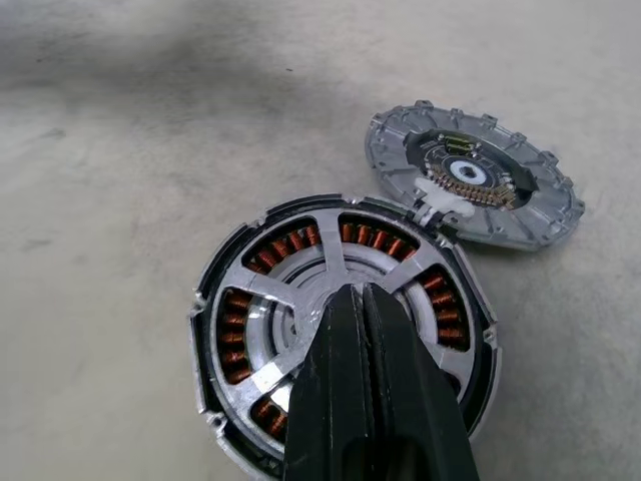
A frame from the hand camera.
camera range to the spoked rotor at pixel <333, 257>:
0.109 metres.
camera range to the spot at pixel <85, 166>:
0.156 metres.
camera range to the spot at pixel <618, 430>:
0.121 metres.
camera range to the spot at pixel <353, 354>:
0.071 metres.
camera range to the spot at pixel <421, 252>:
0.112 metres.
